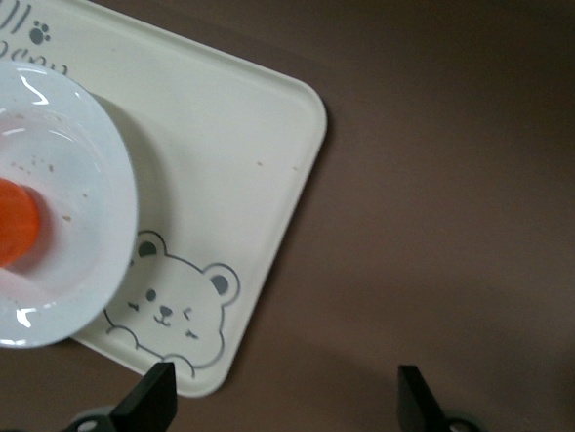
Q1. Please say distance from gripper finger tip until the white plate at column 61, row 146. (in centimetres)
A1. 29.6 centimetres

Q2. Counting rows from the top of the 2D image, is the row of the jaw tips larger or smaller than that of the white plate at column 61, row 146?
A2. larger

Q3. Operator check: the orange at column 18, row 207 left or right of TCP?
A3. left

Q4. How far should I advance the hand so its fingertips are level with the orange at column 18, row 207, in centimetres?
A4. 15.5 centimetres

